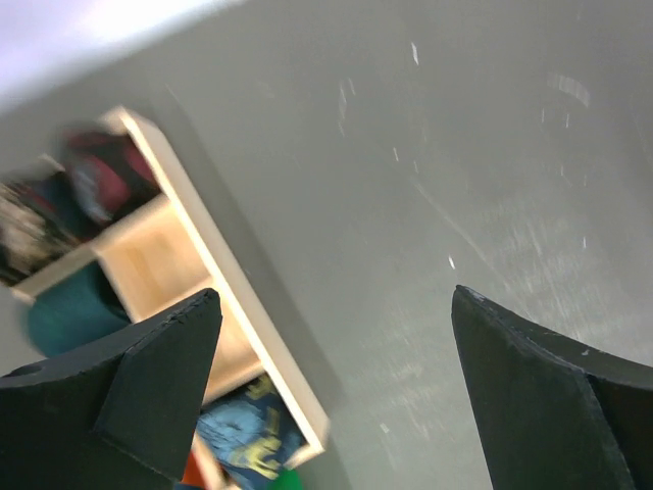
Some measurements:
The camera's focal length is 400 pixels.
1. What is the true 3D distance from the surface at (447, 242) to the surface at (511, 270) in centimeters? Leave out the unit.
6.1
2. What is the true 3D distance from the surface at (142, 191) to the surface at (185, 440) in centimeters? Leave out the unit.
25.2
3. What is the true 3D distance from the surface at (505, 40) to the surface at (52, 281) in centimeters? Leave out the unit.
43.1
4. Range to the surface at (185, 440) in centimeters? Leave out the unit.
11.6
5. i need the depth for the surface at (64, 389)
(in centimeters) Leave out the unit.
6.6
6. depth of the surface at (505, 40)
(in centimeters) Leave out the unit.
34.5
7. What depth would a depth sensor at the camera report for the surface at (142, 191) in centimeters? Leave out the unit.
31.9
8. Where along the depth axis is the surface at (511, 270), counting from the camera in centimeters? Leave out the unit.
34.9
